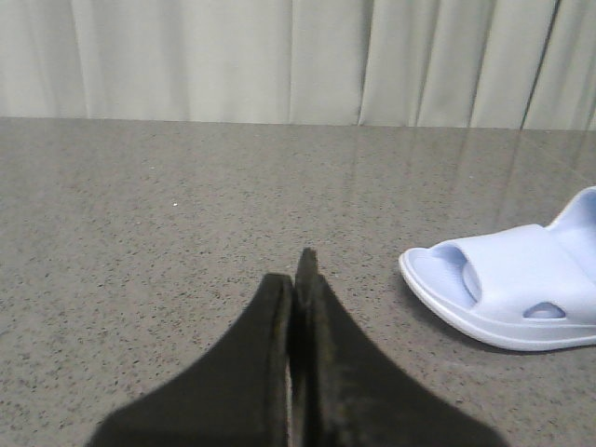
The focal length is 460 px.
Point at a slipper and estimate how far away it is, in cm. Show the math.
Position in the image: (516, 288)
Edge pixels: (499, 232), (540, 350)
Apparent span = sqrt((540 - 499)^2 + (350 - 232)^2) = 125 px
True span ≈ 9.5 cm
Distance from the camera = focal length * true span / apparent span = 460 * 9.5 / 125 = 35.0 cm
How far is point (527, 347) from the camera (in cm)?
33.2
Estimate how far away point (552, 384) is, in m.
0.314
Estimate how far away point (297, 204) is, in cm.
51.6
